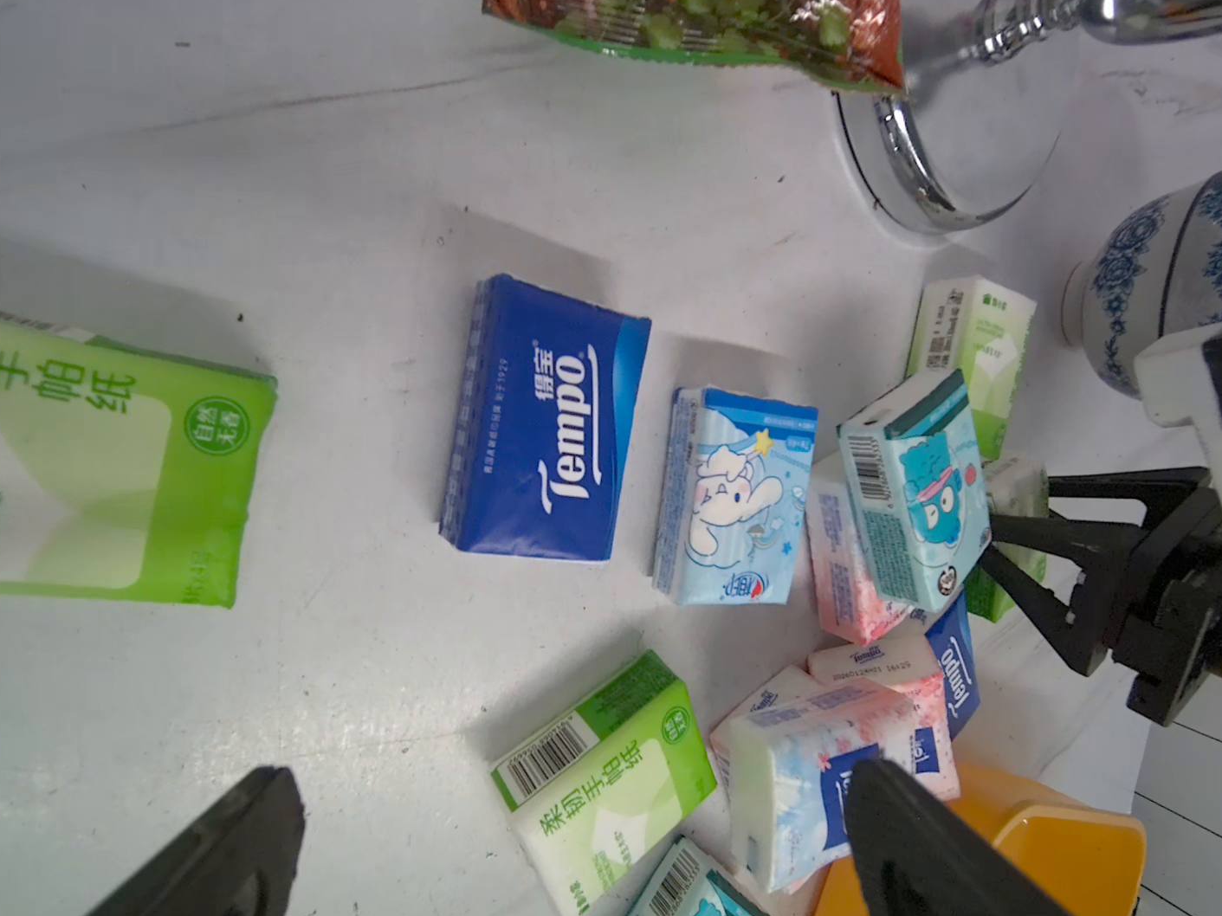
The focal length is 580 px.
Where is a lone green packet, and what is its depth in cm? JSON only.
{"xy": [20, 446], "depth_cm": 11.4}
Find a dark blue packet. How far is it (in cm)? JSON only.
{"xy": [546, 422], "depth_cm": 16.6}
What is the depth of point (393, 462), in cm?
17.6
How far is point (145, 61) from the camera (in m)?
0.136
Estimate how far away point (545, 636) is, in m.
0.211
